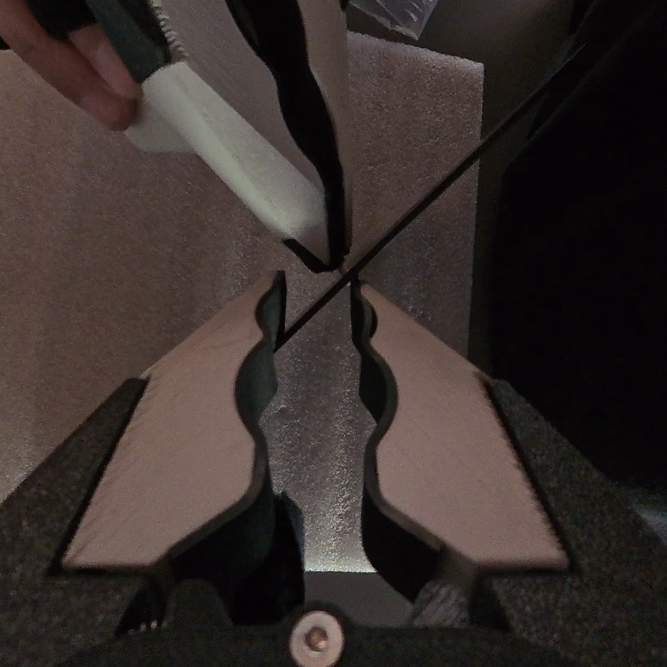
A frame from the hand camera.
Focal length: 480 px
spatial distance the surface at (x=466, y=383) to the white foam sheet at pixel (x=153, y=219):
217mm
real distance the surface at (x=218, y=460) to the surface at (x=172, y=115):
78mm
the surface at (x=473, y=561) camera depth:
64mm
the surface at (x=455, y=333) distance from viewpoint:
289mm
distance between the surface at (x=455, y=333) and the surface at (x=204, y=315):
145mm
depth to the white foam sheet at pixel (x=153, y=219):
258mm
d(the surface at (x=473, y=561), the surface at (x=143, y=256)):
237mm
